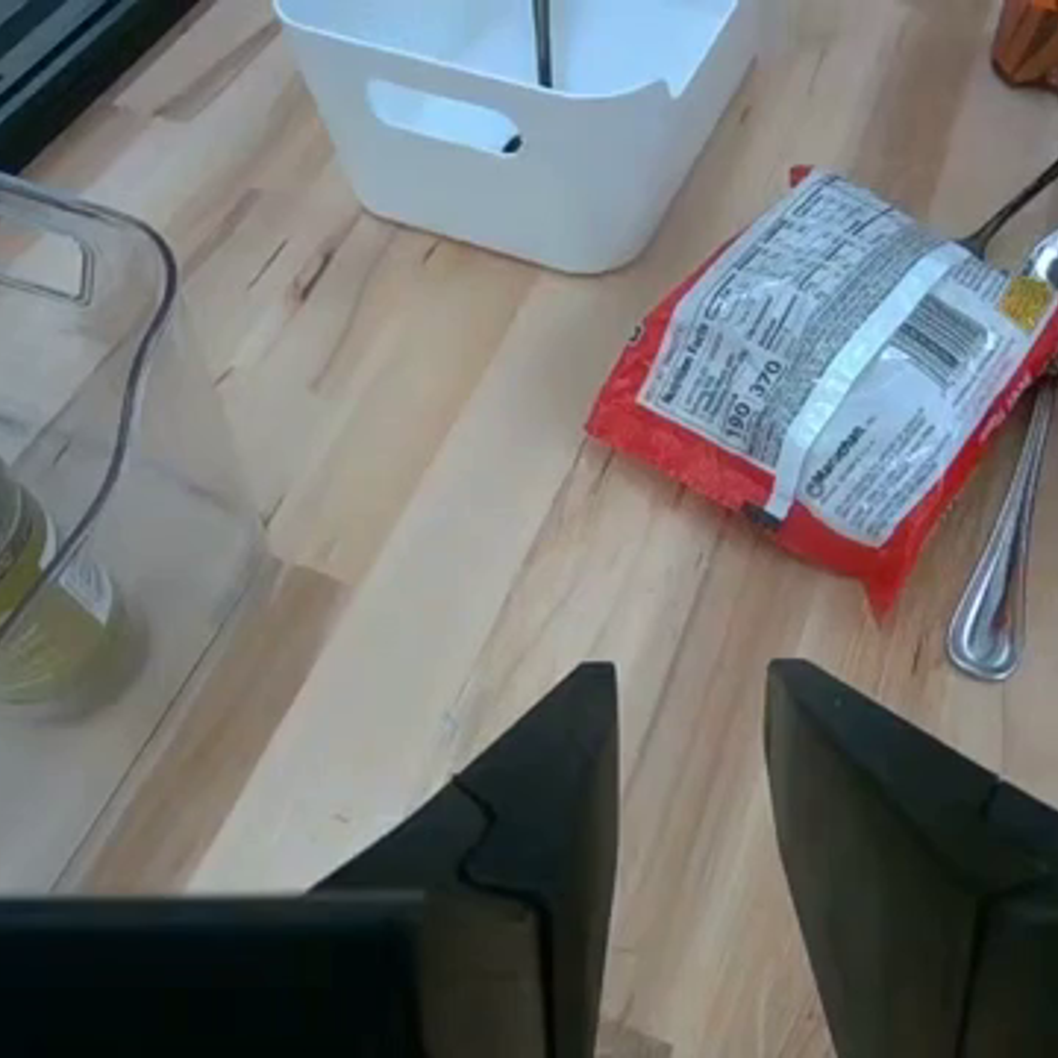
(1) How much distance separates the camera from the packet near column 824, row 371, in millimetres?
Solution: Approximately 279mm
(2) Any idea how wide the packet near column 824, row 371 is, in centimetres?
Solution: Approximately 10.4cm
